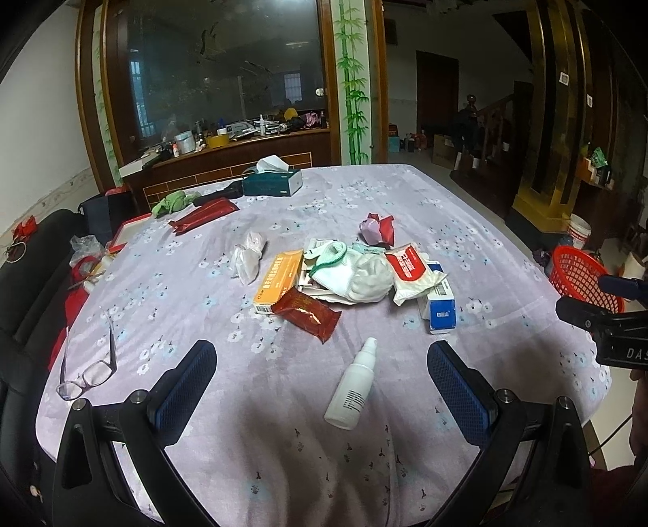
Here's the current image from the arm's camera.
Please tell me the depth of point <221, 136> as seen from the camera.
1010 millimetres
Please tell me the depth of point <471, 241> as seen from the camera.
414 millimetres
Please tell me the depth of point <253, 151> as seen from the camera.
1062 millimetres
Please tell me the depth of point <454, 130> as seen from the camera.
2608 millimetres
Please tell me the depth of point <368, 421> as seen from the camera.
197 millimetres
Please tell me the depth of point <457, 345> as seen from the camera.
249 millimetres
